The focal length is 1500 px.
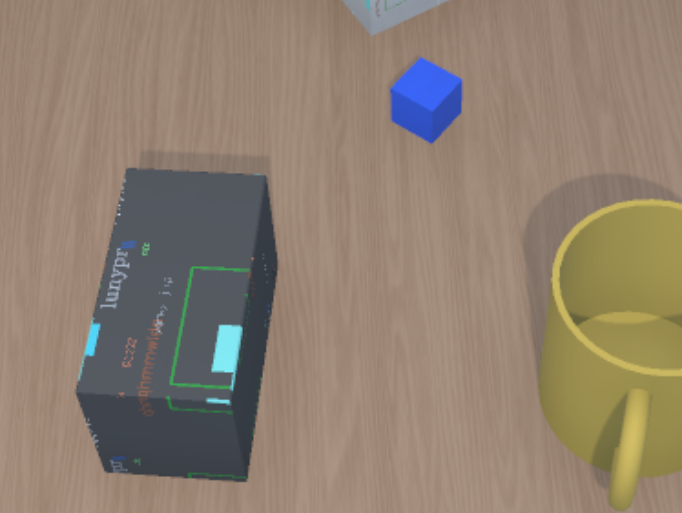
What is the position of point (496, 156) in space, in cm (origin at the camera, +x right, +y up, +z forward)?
(8.1, 5.2, 77.9)

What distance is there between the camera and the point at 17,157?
792 millimetres

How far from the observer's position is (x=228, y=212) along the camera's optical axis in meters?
0.672

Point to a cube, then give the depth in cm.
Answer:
(425, 99), 76.8 cm

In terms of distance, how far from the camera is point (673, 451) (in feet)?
2.153

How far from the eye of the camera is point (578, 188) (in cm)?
76.5

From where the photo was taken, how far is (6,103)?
81.3 centimetres

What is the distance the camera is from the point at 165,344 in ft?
2.084

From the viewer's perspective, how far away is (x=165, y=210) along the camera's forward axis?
2.213 feet

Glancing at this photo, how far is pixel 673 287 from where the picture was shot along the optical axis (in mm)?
692
